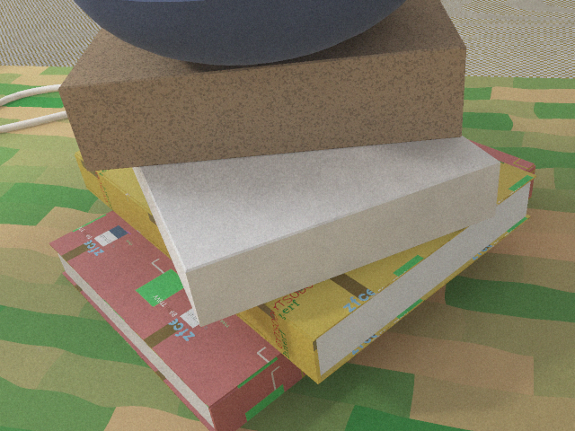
Q: What is the distance between the camera and the surface at (168, 325)?
A: around 314mm
Q: Of the surface at (71, 282) and the surface at (370, 283), which lies nearer to the camera?
A: the surface at (370, 283)
Q: Find the distance between the box seen at (269, 101) and the surface at (283, 97).
A: around 7mm
Q: Guess how far the surface at (210, 327) is from the lens.
A: around 310mm
Q: Camera-to-surface at (115, 258) range?
A: around 363mm
Q: distance from camera to the box seen at (269, 101)?
A: around 298mm
Q: Work out how far the surface at (71, 282) is from the surface at (210, 327).
A: around 124mm
Q: Find the distance between the surface at (283, 97) and the camera.
A: around 297mm
